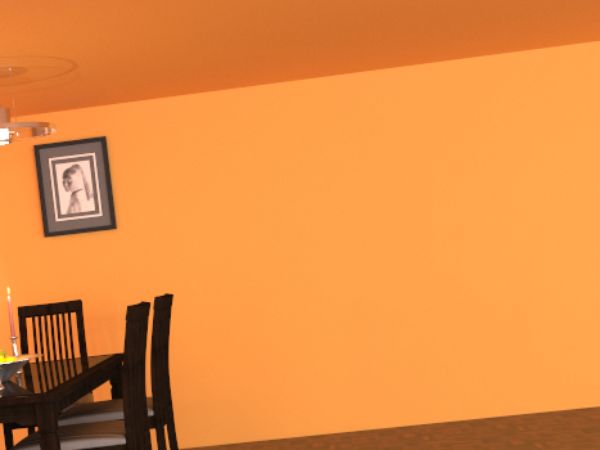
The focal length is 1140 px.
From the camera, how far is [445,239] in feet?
18.1

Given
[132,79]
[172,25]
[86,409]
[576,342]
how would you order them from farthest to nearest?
1. [576,342]
2. [132,79]
3. [86,409]
4. [172,25]

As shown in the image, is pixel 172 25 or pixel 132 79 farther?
pixel 132 79

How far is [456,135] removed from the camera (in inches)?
217

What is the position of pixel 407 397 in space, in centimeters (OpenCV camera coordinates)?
(52, 83, 550)

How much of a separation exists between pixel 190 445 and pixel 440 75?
2.15 metres

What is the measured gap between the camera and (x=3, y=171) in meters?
5.56

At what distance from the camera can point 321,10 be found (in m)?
3.95

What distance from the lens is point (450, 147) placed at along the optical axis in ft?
18.1

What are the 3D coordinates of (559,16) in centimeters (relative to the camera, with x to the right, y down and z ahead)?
(103, -83, 467)

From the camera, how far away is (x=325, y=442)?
5270mm

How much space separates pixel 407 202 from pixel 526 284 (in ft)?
2.24

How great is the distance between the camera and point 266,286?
552 centimetres

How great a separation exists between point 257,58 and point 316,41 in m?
0.33

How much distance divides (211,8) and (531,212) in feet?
7.81

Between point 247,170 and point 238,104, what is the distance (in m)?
0.32

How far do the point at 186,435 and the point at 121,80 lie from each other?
1787mm

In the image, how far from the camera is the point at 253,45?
4442 millimetres

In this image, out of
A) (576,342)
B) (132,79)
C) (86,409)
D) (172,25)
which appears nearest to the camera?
(172,25)

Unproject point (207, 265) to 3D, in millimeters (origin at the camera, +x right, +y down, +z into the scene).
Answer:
(-452, 197, 5533)

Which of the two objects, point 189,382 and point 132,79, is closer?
point 132,79

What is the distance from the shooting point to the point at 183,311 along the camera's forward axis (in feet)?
18.2

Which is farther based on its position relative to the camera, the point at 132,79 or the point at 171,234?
the point at 171,234
